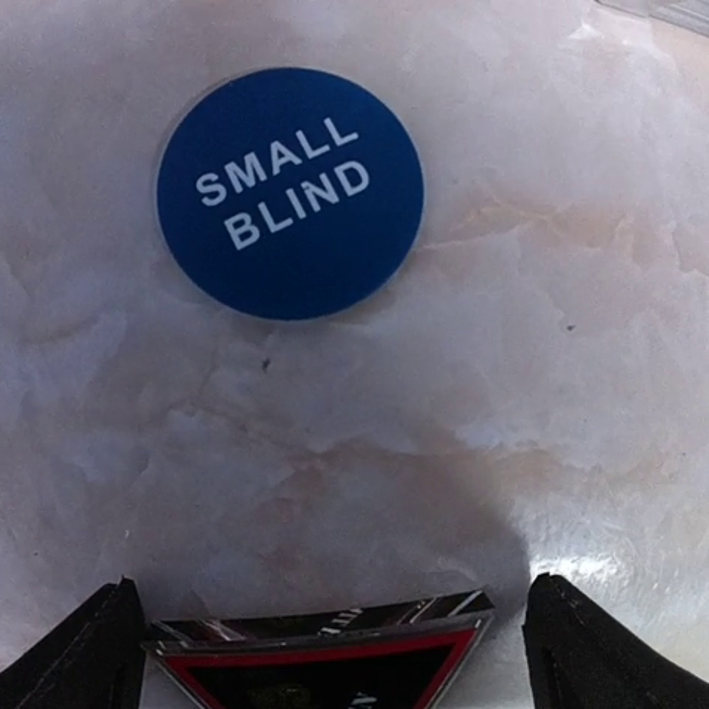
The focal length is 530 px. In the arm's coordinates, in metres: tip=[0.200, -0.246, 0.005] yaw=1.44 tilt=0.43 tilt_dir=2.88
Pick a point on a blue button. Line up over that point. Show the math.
Blue button: pixel (289, 191)
Where the gripper would land: (332, 609)
Gap right in the image ~ -0.005 m
Gap up in the image ~ 0.080 m
Image right, in the arm's axes = (cos(yaw), sin(yaw)) = (cos(1.44), sin(1.44)) = (0.130, 0.991)
Image up, in the arm's axes = (-sin(yaw), cos(yaw)) = (-0.991, 0.130)
Move = gap right * image right + gap up * image up = -0.005 * (0.130, 0.991) + 0.080 * (-0.991, 0.130) = (-0.080, 0.005) m
Goal = tip + move = (0.200, -0.246) + (-0.080, 0.005) = (0.120, -0.241) m
Length of the move = sqrt((-0.080)**2 + 0.005**2) = 0.080 m
Lined up before the move (within 0.02 m)? 0.080 >= 0.02, so no
